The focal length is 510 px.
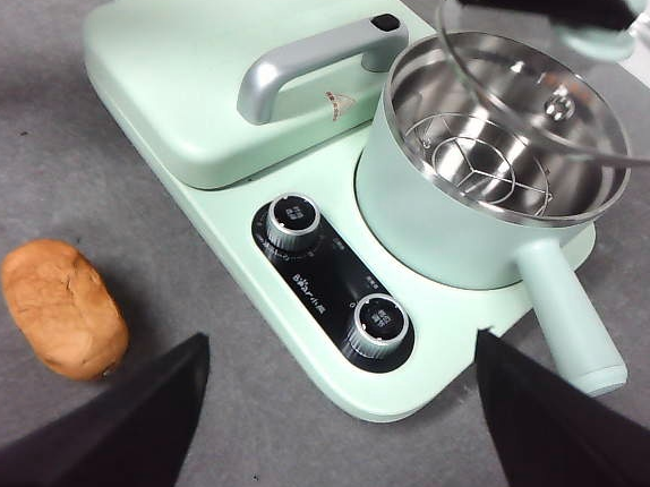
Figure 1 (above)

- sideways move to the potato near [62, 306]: Left 15.8 cm.
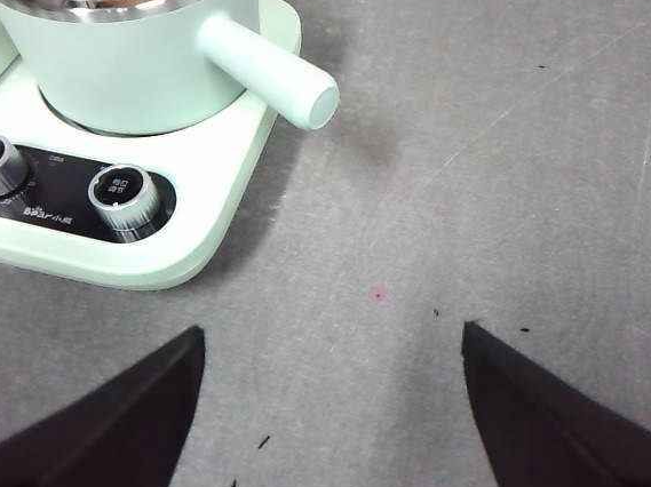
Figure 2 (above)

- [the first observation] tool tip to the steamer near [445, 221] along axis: 16.9 cm.
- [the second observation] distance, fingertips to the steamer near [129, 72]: 22.7 cm.
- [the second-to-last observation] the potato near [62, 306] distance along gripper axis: 15.0 cm.
